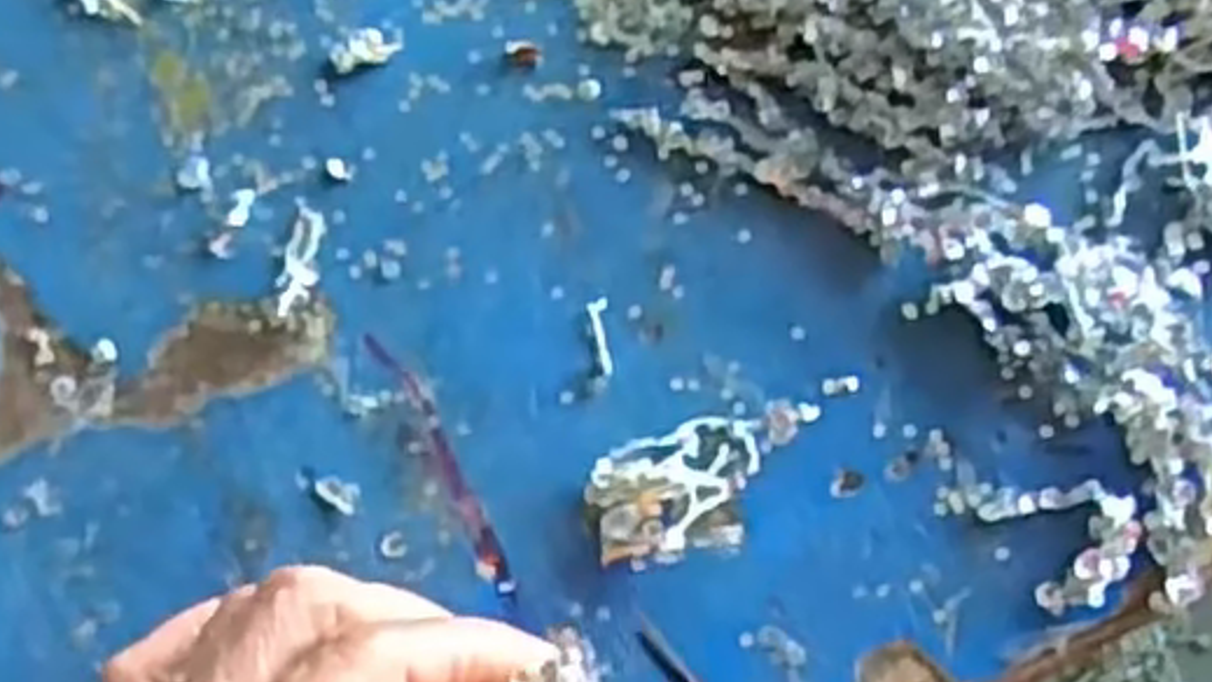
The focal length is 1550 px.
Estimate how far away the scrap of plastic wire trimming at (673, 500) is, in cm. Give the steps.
Endpoints: (590, 471), (758, 471)
Real size ≈ 3.6 cm
Size in the image = 758 - 590 = 168 px
Distance from the camera = focal length × real size / size in the image = 1550 × 3.6 / 168 = 33.2 cm
